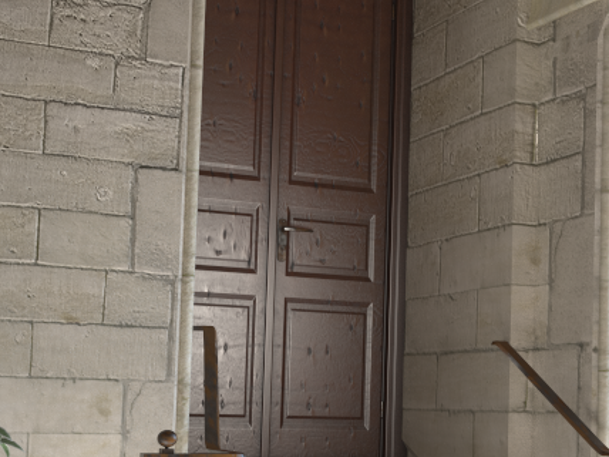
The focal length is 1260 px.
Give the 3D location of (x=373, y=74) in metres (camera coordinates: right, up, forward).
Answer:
(0.27, 0.59, 4.88)

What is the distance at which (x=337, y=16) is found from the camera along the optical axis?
4846 millimetres

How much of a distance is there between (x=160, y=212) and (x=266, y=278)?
1.39 meters

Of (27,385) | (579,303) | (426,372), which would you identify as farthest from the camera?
(426,372)

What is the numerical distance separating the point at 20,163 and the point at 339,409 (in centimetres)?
193

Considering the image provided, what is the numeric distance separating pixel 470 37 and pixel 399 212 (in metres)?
0.74

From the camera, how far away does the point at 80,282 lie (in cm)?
316

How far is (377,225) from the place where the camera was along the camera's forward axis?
481 cm

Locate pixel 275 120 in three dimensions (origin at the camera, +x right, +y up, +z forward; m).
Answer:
(-0.10, 0.39, 4.69)

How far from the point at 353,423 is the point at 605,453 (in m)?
1.31

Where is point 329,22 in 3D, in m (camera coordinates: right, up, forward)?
(0.10, 0.78, 4.83)

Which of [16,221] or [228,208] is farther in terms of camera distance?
[228,208]

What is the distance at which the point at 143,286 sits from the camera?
10.6 feet

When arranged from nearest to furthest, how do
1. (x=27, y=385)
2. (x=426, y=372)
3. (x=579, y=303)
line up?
(x=27, y=385)
(x=579, y=303)
(x=426, y=372)

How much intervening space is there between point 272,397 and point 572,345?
3.97ft

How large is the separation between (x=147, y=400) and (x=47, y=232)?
48 centimetres

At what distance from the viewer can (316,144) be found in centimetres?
476

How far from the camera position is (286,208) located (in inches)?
184

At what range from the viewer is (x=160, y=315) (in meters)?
3.23

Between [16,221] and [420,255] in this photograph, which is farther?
[420,255]

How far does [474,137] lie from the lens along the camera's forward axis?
440 centimetres

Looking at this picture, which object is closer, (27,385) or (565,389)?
(27,385)

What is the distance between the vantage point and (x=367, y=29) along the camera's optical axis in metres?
4.89
